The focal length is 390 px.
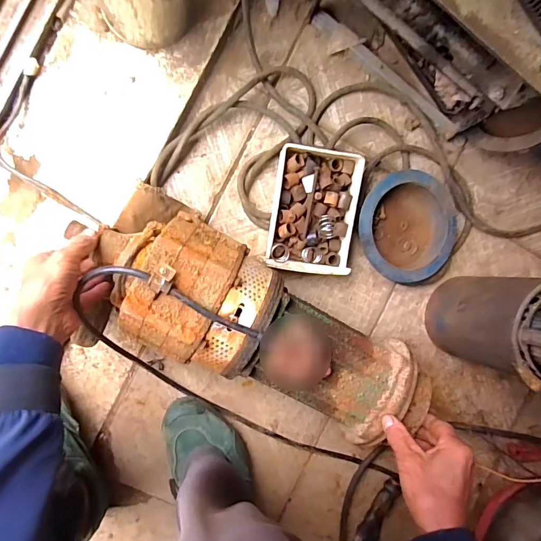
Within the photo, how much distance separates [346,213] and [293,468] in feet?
1.303

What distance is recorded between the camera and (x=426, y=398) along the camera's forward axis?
0.482 m

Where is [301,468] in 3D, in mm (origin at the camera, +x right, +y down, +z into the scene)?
(49, 311, 594)

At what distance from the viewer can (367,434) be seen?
46.9 centimetres

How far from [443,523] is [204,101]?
584 mm

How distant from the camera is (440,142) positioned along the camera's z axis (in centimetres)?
62.9

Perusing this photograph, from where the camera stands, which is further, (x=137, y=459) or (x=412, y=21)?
(x=137, y=459)

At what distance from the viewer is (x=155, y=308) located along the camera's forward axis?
41.1cm

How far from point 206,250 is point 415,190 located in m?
0.352

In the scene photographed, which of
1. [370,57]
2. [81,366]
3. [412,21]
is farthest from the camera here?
[370,57]

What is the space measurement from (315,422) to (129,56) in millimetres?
592

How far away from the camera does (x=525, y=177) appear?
663 mm

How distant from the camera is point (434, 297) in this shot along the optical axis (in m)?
0.619

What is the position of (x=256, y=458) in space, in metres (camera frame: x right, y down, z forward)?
(-0.022, 0.289, 0.580)

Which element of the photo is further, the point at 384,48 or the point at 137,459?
the point at 384,48

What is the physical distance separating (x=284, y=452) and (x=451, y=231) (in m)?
0.419

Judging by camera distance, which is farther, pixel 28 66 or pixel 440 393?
pixel 440 393

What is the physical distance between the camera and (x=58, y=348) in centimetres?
36.2

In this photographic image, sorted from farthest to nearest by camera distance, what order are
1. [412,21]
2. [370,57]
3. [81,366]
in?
[370,57], [81,366], [412,21]

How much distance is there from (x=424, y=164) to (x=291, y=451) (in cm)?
49.1

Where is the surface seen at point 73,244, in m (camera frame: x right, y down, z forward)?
(-0.208, -0.026, 0.406)

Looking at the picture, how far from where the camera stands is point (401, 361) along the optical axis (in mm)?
482

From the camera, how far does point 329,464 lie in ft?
1.972
